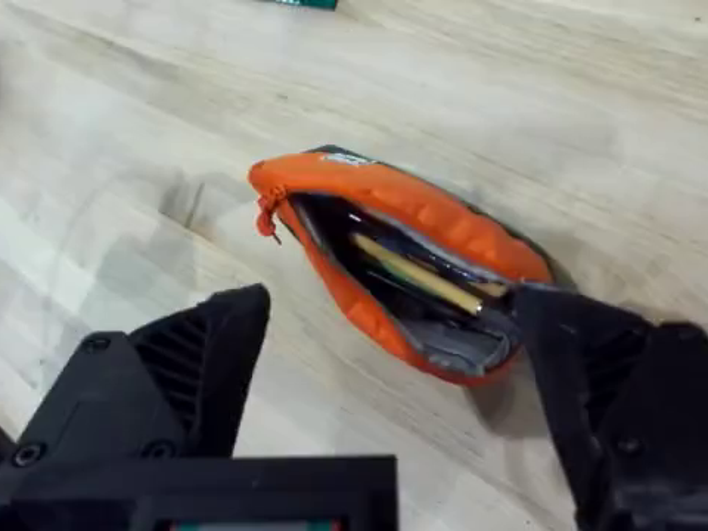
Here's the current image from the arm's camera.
**Question:** In this picture, how far from the camera is the yellow-tan pen at (416, 278) in mm? Reply in plain English.
**Answer:** Approximately 342 mm.

**Question:** Please report the distance between the lens and the surface at (221, 112). Use mm. Reply in plain English.
**Answer:** Depth: 516 mm.

**Question:** Tell me if the surface at (161, 418) is farther away than the surface at (478, 294). True or false?
**Answer:** False.

**Question:** camera distance: the surface at (258, 443) less than the surface at (493, 83)? True or false?
**Answer:** False.

